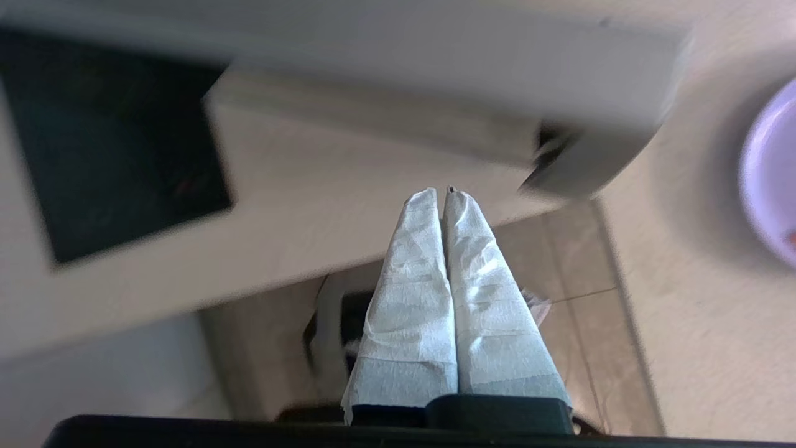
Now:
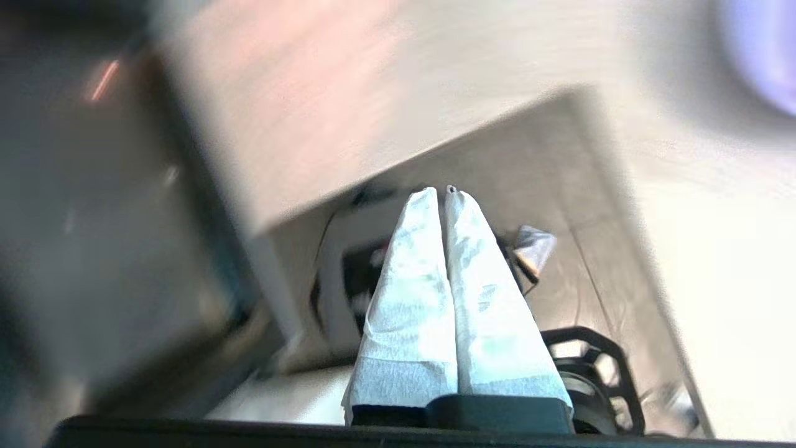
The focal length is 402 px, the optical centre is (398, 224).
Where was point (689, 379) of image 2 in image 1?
out of view
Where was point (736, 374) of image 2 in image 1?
out of view
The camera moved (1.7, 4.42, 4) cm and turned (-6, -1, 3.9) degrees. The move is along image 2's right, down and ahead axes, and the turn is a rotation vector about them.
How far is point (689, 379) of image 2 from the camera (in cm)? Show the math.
Same point in image 1: out of view, so can't triangulate
Estimated depth ≈ 38.4 cm
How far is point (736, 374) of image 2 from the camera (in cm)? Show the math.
Same point in image 1: out of view, so can't triangulate
Estimated depth ≈ 36.9 cm
